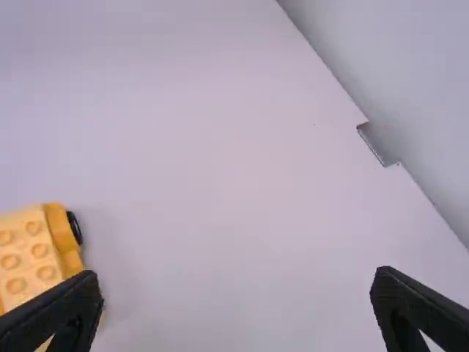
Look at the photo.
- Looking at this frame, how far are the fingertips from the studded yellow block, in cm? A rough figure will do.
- 15 centimetres
